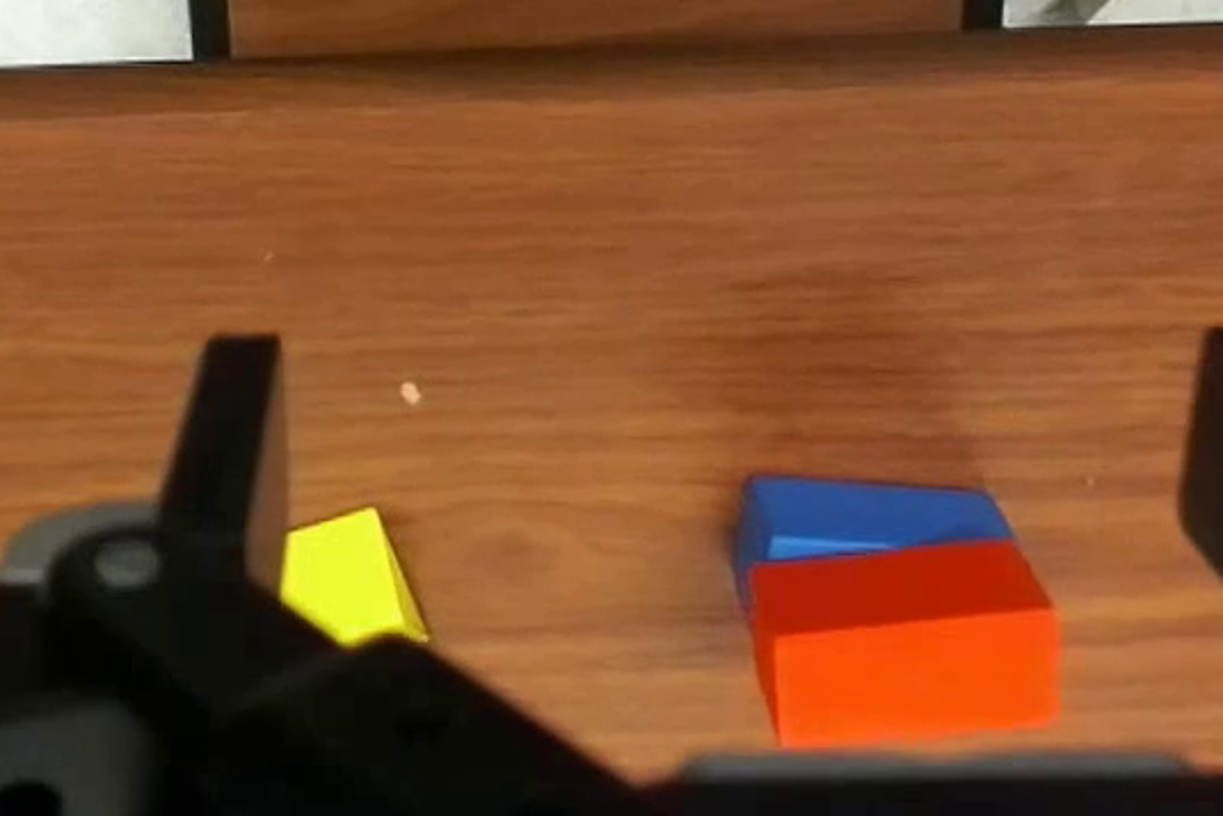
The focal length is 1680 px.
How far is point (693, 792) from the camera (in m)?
0.084
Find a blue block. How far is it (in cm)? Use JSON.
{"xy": [803, 515], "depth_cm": 40.1}
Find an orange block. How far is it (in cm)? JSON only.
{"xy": [906, 636], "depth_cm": 36.7}
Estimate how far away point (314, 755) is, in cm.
8.7
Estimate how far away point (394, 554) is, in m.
0.416
